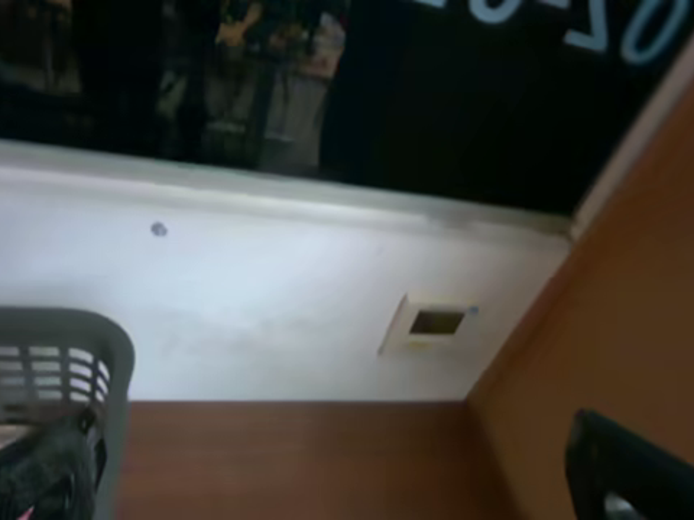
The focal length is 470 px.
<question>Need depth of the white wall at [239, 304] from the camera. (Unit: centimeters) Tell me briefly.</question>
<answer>Close to 63.1 centimeters.</answer>
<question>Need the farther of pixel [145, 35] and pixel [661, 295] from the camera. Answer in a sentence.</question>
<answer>Pixel [661, 295] sits farther back.</answer>
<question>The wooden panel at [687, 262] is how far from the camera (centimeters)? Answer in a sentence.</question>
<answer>The wooden panel at [687, 262] sits about 55.1 centimeters away.</answer>
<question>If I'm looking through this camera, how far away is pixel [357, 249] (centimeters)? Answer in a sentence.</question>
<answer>Its depth is about 61.5 centimeters.</answer>
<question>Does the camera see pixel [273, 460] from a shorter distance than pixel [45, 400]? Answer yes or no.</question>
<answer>No.</answer>
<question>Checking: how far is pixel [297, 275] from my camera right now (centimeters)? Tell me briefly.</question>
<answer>Around 61.9 centimeters.</answer>
